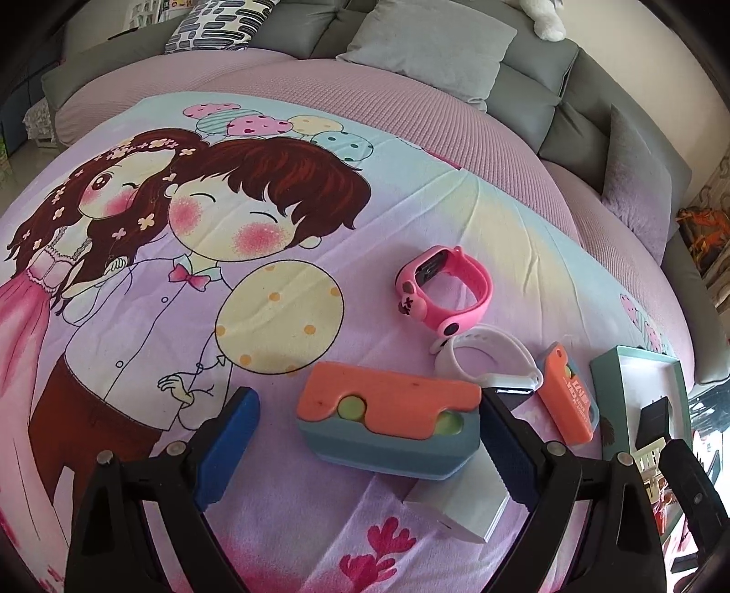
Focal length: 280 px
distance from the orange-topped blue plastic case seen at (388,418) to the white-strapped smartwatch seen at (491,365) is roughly 4 inches
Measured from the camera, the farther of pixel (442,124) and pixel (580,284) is pixel (442,124).
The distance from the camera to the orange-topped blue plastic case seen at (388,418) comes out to 4 inches.
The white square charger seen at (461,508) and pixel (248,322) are 5 inches apart.
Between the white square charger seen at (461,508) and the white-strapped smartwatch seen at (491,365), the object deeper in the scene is the white-strapped smartwatch.
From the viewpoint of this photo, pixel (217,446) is 3 inches away.
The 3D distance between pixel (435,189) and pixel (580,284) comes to 7 inches.
